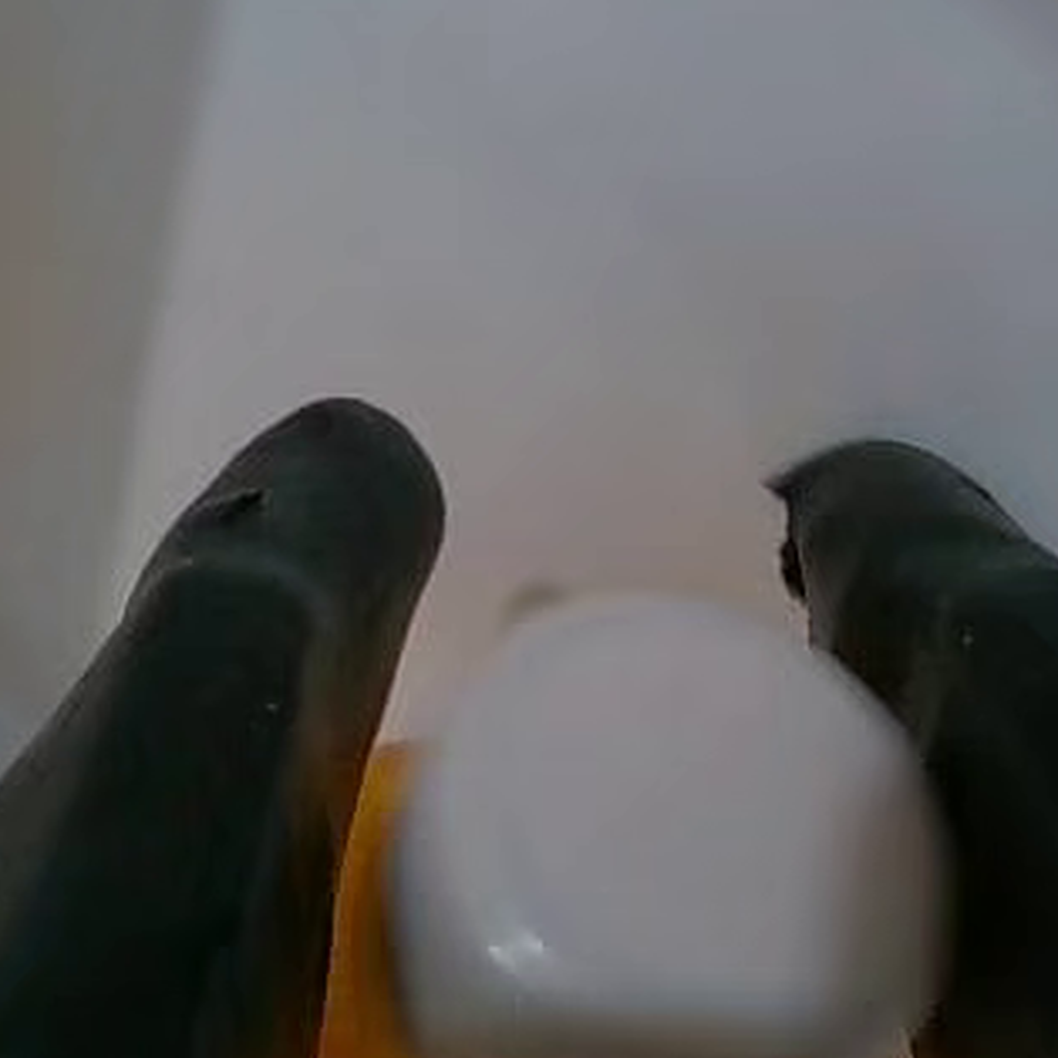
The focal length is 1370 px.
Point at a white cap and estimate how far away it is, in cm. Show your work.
Position in the image: (665, 884)
Edge pixels: (389, 899), (941, 899)
Span in the image = 941 - 389 = 552 px
Physical span: about 2.9 cm
Depth = focal length * physical span / span in the image = 1370 * 2.9 / 552 = 7.2 cm
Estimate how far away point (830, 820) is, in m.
0.07
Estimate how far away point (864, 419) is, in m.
0.10
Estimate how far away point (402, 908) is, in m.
0.07
